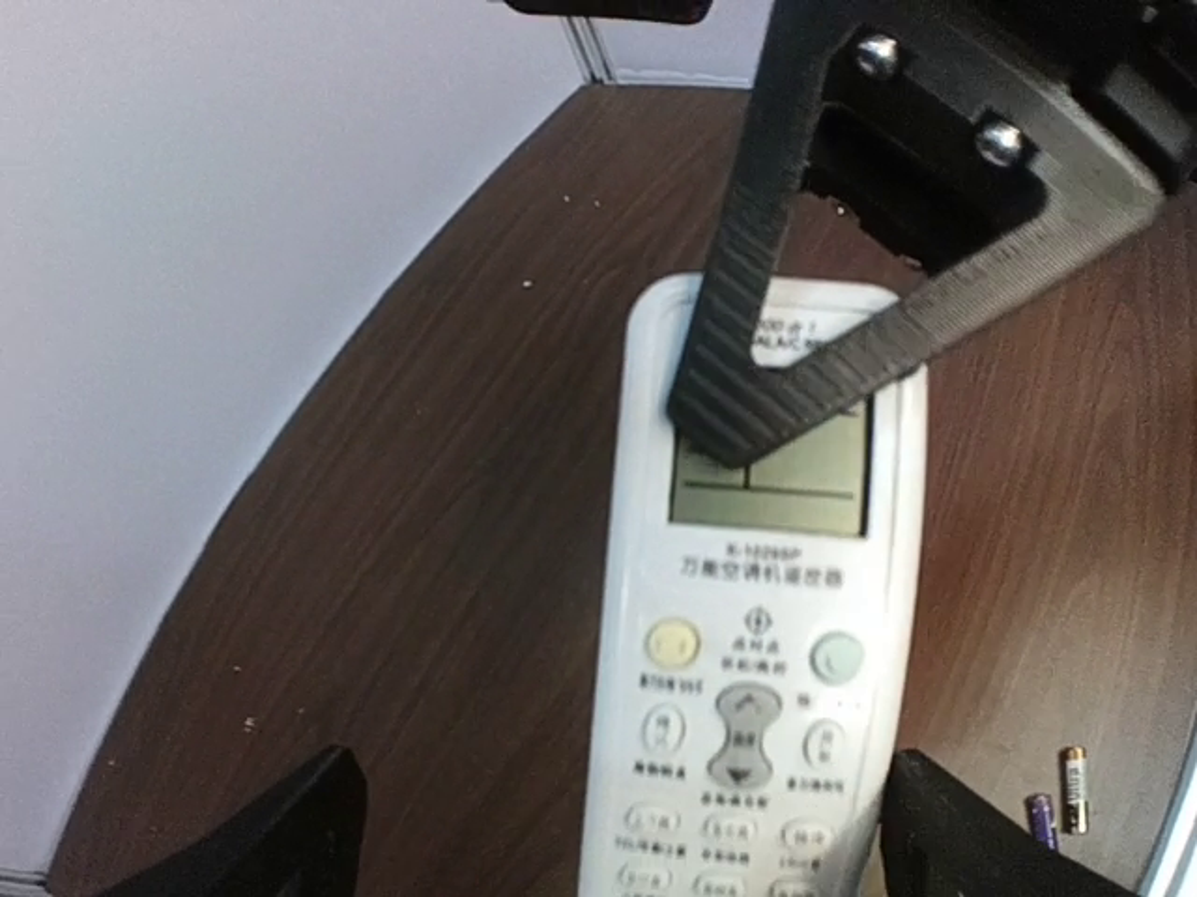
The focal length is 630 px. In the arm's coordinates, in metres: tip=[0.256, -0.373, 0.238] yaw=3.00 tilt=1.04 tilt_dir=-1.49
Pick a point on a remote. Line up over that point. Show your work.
Remote: at (758, 597)
Where the gripper would land: (621, 793)
Offset right in the image ≈ 0.025 m
Offset up in the image ≈ 0.027 m
Image right, in the arm's axes = (cos(yaw), sin(yaw)) = (cos(3.00), sin(3.00)) = (-0.990, 0.141)
Image up, in the arm's axes = (-sin(yaw), cos(yaw)) = (-0.141, -0.990)
Move = offset right × image right + offset up × image up = 0.025 × (-0.990, 0.141) + 0.027 × (-0.141, -0.990) = (-0.029, -0.023) m
New position = tip + move = (0.256, -0.373) + (-0.029, -0.023) = (0.227, -0.396) m
Length of the move = √((-0.029)² + (-0.023)²) = 0.037 m
Already lined up (within 0.02 m)? 0.037 ≥ 0.02, so no
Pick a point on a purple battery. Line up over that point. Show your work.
Purple battery: at (1040, 811)
Where the gripper would land: (621, 793)
Offset right in the image ≈ 0.128 m
Offset up in the image ≈ -0.021 m
Image right, in the arm's axes = (cos(yaw), sin(yaw)) = (cos(3.00), sin(3.00)) = (-0.990, 0.141)
Image up, in the arm's axes = (-sin(yaw), cos(yaw)) = (-0.141, -0.990)
Move = offset right × image right + offset up × image up = 0.128 × (-0.990, 0.141) + (-0.021) × (-0.141, -0.990) = (-0.124, 0.039) m
New position = tip + move = (0.256, -0.373) + (-0.124, 0.039) = (0.132, -0.334) m
Length of the move = √((-0.124)² + 0.039²) = 0.130 m
Already lined up (within 0.02 m)? 0.130 ≥ 0.02, so no
